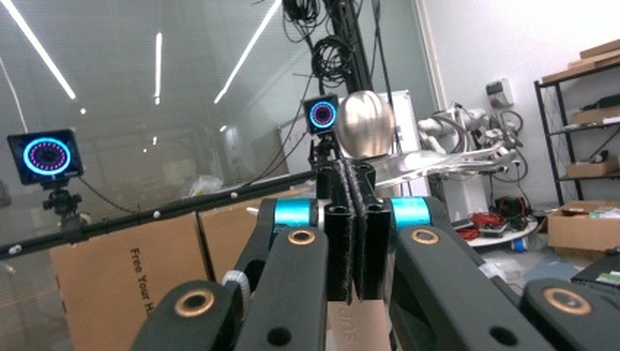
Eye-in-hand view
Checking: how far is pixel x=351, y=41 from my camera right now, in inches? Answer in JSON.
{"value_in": 49.5}
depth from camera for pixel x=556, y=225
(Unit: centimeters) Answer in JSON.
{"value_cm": 212.7}
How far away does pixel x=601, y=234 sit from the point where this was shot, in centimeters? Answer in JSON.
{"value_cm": 191.0}
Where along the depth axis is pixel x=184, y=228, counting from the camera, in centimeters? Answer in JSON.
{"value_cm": 169.1}
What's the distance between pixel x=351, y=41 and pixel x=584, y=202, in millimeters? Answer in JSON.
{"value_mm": 2270}
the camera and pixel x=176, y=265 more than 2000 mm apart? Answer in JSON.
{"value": false}
